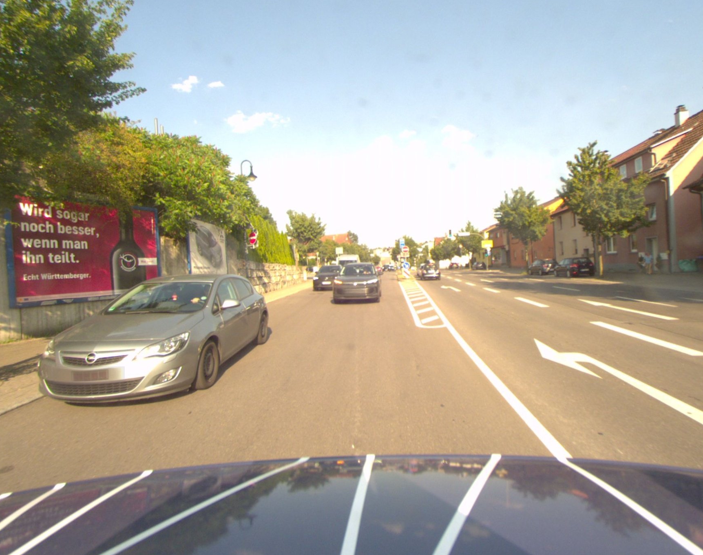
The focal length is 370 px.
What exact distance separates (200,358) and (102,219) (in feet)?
27.3

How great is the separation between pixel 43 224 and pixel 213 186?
433 cm

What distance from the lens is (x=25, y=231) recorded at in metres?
9.22

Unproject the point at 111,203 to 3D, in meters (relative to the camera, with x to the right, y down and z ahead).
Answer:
(-6.55, -2.04, 10.58)

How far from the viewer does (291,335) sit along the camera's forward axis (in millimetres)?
9182

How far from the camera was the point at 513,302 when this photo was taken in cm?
1446

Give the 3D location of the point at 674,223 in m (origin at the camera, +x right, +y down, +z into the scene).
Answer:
(19.00, -3.16, 20.67)

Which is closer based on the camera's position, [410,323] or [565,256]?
[410,323]

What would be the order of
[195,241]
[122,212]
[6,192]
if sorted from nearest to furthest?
[6,192], [122,212], [195,241]

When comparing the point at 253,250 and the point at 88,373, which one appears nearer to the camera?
the point at 88,373

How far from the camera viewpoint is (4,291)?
8929mm

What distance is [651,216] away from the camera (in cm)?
2296

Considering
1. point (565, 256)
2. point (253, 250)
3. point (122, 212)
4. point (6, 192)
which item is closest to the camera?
point (6, 192)

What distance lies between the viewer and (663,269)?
855 inches

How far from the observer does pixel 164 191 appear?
40.7 feet

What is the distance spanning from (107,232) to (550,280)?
28.7 m

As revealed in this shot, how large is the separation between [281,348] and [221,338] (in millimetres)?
2497

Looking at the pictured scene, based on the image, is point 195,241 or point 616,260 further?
point 616,260

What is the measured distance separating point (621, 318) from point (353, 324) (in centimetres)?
728

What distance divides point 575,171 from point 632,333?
63.6 feet

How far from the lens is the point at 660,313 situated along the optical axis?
10286 mm

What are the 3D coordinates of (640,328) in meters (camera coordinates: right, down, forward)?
(6.78, 1.18, 8.32)

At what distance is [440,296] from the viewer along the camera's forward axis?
60.4ft
